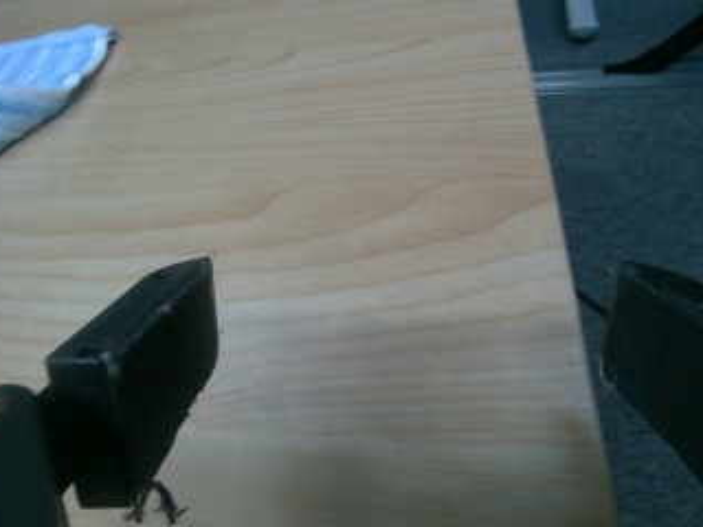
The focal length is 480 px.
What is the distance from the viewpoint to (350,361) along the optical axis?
0.129 m

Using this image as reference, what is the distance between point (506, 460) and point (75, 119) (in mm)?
235

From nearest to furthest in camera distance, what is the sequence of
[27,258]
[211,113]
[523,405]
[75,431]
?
1. [75,431]
2. [523,405]
3. [27,258]
4. [211,113]

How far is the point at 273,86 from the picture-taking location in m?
0.219

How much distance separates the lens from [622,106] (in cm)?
116.3

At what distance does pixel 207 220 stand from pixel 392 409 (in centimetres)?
9.6

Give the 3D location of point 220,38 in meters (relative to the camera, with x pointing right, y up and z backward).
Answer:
(-0.070, 0.121, -0.257)

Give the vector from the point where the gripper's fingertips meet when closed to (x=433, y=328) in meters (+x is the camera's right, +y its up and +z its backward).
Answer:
(0.011, -0.011, -0.018)

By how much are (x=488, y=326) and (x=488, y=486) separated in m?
0.041

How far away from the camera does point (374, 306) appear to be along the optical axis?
138 millimetres

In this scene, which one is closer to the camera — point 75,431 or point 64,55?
point 75,431

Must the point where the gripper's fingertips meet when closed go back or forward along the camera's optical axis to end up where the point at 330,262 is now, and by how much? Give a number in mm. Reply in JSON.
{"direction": "forward", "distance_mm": 39}

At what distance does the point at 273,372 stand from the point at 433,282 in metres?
0.052

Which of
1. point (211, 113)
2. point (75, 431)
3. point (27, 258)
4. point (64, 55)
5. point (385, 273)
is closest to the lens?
point (75, 431)

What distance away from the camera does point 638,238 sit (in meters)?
0.924

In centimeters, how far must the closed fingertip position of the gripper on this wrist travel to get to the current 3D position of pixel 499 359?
3.4

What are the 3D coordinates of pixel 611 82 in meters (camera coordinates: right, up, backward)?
(0.680, 0.474, -1.223)

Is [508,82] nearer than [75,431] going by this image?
No

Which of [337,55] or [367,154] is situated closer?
[367,154]

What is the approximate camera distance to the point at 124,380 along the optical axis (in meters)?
0.065

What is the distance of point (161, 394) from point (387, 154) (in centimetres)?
12.8

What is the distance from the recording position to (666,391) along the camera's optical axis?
0.075 m

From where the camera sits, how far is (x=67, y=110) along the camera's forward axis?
23.4 centimetres

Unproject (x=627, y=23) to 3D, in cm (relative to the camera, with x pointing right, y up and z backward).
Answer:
(80.9, 70.6, -137.1)

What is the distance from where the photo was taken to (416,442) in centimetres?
11.3

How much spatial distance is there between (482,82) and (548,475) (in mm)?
153

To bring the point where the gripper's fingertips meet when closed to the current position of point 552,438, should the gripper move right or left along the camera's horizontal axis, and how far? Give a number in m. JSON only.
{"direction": "right", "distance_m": 0.035}
